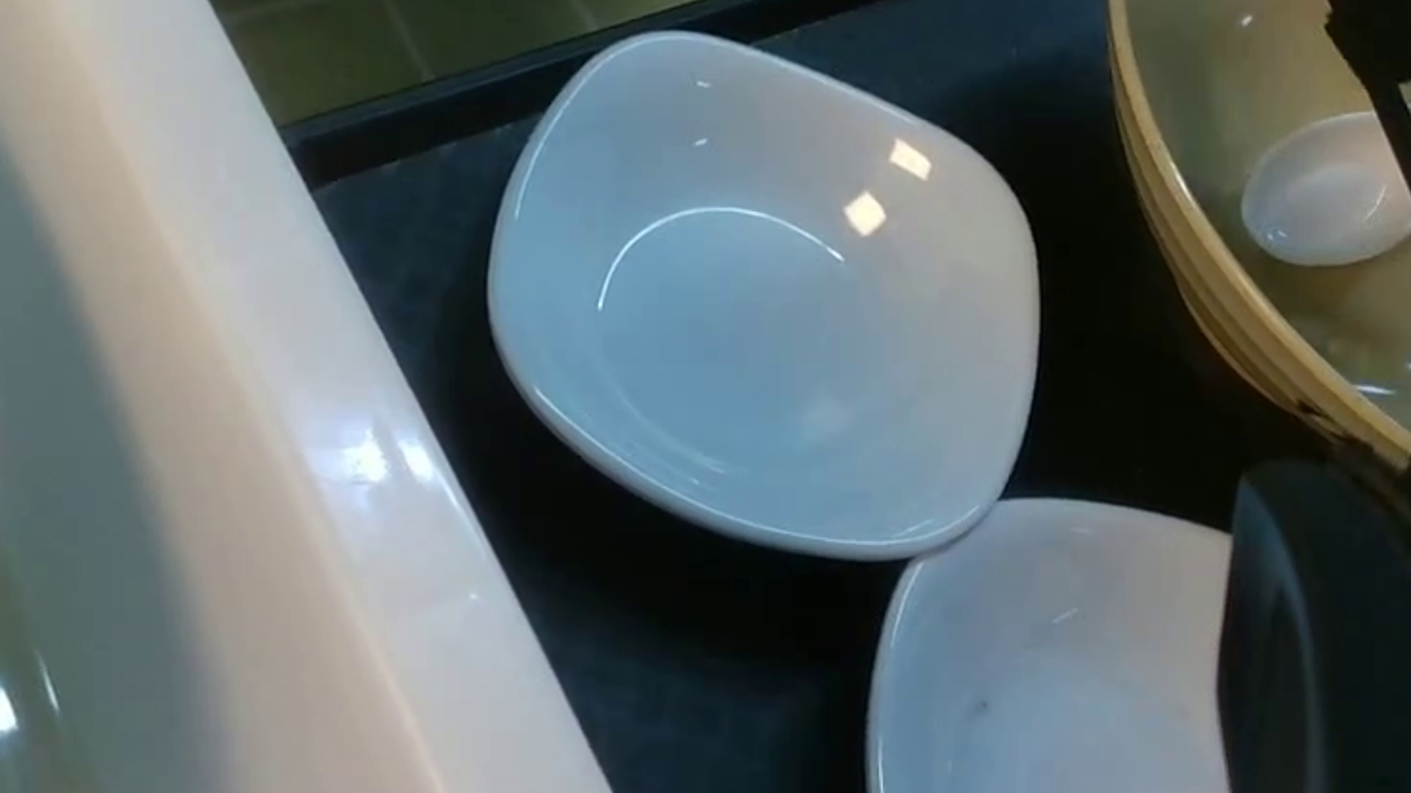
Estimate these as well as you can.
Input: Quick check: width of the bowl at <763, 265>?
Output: 12.9 cm
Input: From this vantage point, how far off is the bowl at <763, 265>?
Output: 42.6 cm
